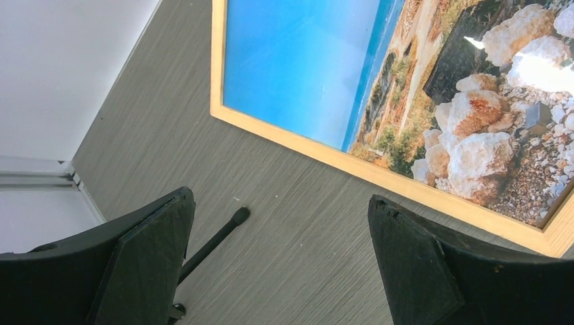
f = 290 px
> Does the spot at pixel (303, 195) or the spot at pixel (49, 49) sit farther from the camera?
The spot at pixel (49, 49)
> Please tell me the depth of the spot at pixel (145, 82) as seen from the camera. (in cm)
54.4 centimetres
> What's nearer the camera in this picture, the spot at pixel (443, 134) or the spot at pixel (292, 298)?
The spot at pixel (443, 134)
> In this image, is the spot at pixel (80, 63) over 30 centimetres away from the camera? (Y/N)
Y
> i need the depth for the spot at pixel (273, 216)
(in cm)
40.7 centimetres
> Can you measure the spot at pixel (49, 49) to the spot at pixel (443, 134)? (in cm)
62.6 centimetres
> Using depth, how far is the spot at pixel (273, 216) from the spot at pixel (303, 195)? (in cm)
5.4 centimetres
